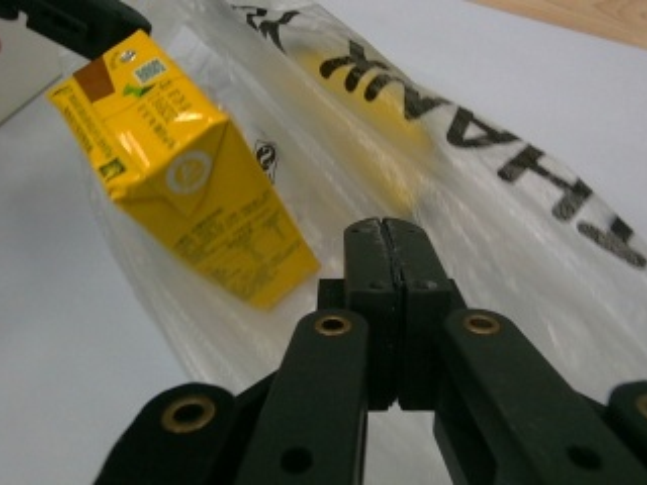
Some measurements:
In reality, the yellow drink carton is 4 cm wide.
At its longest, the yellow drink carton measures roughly 12 cm.
